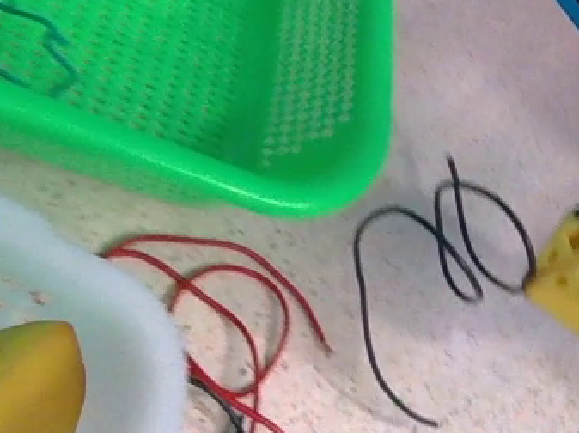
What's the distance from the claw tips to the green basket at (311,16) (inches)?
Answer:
~13 inches
